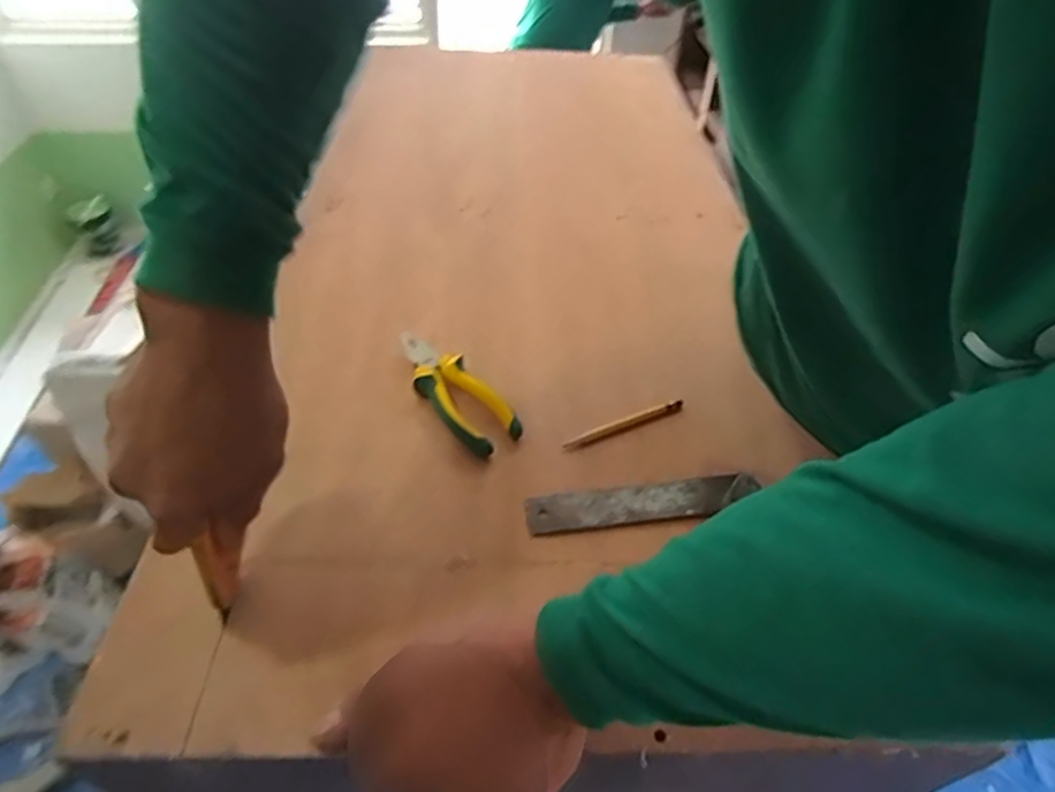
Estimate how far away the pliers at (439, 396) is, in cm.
57.8
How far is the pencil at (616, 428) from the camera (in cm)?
56.8
